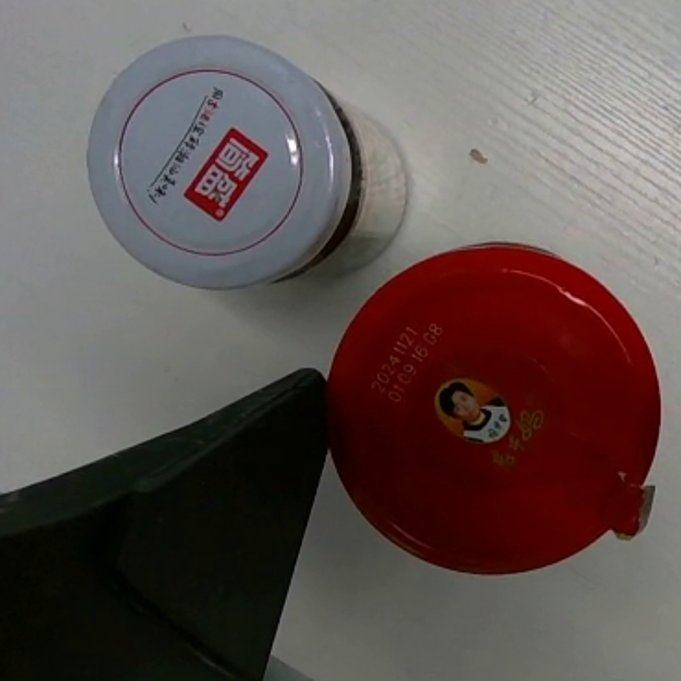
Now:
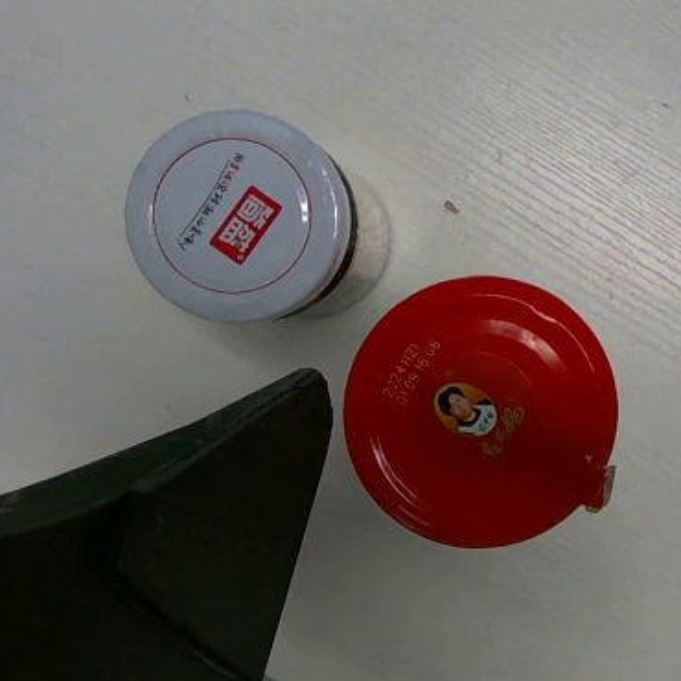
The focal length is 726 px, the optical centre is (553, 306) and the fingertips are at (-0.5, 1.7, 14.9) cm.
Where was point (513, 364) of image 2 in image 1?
[531, 356]
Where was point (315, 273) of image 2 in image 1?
[308, 232]
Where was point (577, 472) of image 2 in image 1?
[606, 490]
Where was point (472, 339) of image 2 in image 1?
[481, 324]
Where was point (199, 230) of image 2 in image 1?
[172, 180]
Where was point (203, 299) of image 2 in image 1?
[178, 261]
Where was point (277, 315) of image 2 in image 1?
[265, 281]
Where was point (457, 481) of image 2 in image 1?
[460, 496]
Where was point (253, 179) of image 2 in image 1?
[233, 120]
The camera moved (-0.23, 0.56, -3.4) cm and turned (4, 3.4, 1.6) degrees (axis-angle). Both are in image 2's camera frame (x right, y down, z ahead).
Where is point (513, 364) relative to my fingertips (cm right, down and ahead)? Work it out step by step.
Match in image 1: (531, 356)
Lens distortion: small
Without the rotation = (531, 356) rotated by (-4, -3.4, -1.6) degrees = (490, 409)
Parallax in y = 409 - 364 = 45 px
Pixels from centre = 409 - 306 = 103 px
Depth = (focal length * move down - pixels from centre * move ahead) / parallax = (726 * 0.56 - 103 * (-3.4)) / 45 = (406.56 - (-350.2)) / 45 = 756.76 / 45 = 16.8 cm
Right of the camera = (x - centre x) * depth / focal length = (513 - 553) * 16.8 / 726 = -0.9 cm
Down from the camera = (y - centre y) * depth / focal length = (364 - 306) * 16.8 / 726 = 1.3 cm
From the fingertips = (right, down, depth) - fingertips = (-0.9, 1.3, 16.8) - (-0.5, 1.7, 14.9) = (-0.4, -0.4, 1.9) cm
Between the fingers? maybe
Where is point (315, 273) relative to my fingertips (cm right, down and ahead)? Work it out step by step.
Match in image 1: (308, 232)
Lens distortion: small
Without the rotation = (308, 232) rotated by (-4, -3.4, -1.6) degrees = (259, 289)
Parallax in x = 259 - 315 = -56 px
Pixels from centre = 259 - 553 = -294 px
Depth = (focal length * move right - pixels from centre * move ahead) / parallax = (726 * (-0.23) - (-294) * (-3.4)) / (-56) = (-166.98 - 999.6) / (-56) = -1166.58 / (-56) = 20.8 cm
Right of the camera = (x - centre x) * depth / focal length = (315 - 553) * 20.8 / 726 = -6.8 cm
Down from the camera = (y - centre y) * depth / focal length = (273 - 306) * 20.8 / 726 = -0.9 cm
From the fingertips = (right, down, depth) - fingertips = (-6.8, -0.9, 20.8) - (-0.5, 1.7, 14.9) = (-6.3, -2.6, 5.9) cm
Between the fingers? no
